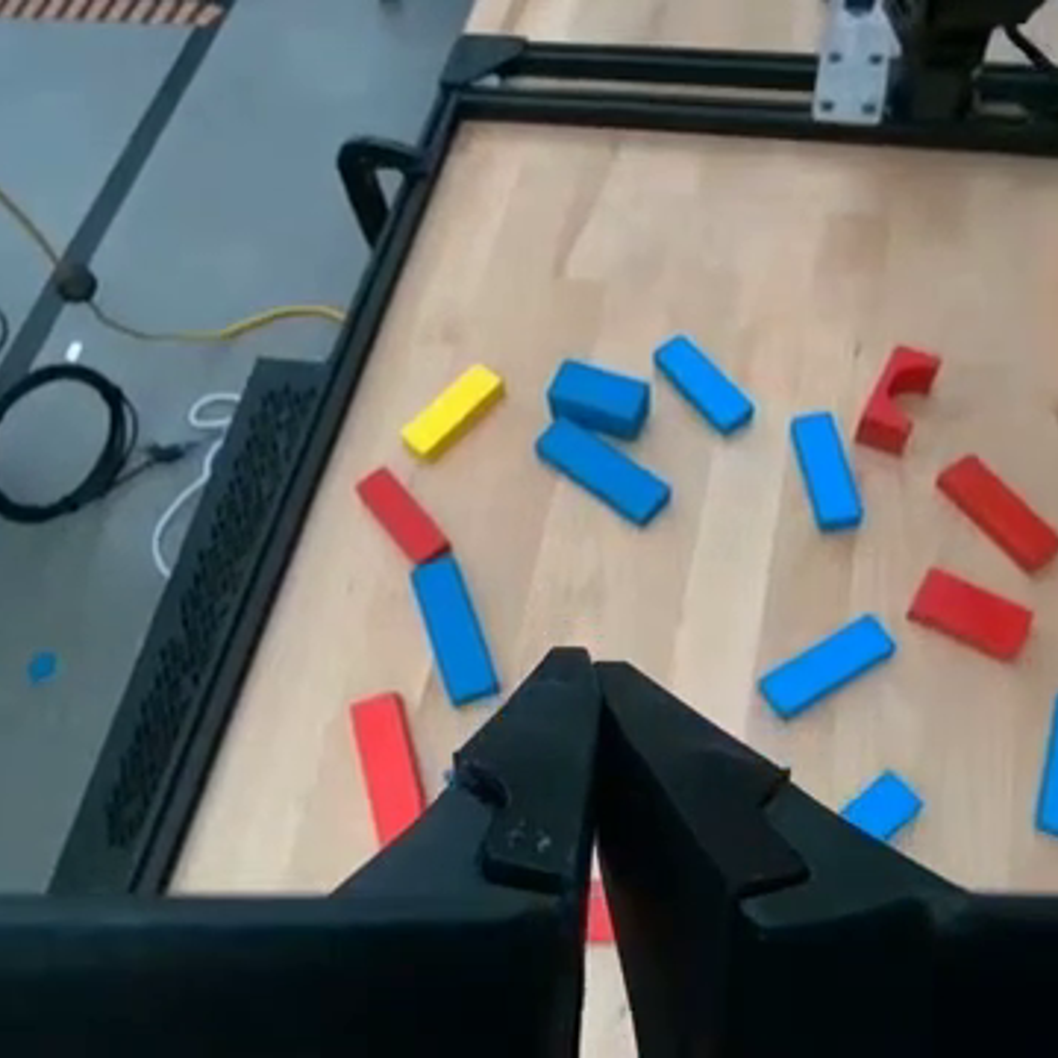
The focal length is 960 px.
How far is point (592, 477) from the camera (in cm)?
60.9
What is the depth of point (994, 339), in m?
0.627
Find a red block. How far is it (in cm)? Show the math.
Position in the image: (974, 489)
Endpoints: (952, 464), (1048, 560)
Size in the image = √((1048 − 952)² + (560 − 464)²) = 136 px
Physical size ≈ 7.7 cm
Depth = focal length × physical size ÷ size in the image = 960 × 7.7 ÷ 136 = 54.4 cm
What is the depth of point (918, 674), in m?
0.538
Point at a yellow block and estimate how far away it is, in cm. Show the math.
Position in the image: (471, 395)
Endpoints: (412, 450), (493, 374)
Size in the image = √((493 − 412)² + (450 − 374)²) = 111 px
Physical size ≈ 7.7 cm
Depth = focal length × physical size ÷ size in the image = 960 × 7.7 ÷ 111 = 66.6 cm
